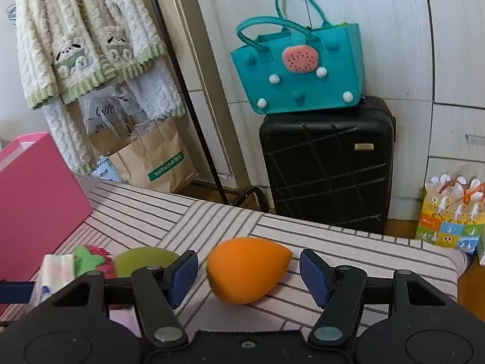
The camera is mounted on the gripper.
Hey, how wide's the orange egg-shaped sponge in centimetres? Answer in a sentence. Answer: I'd put it at 4.5 cm.
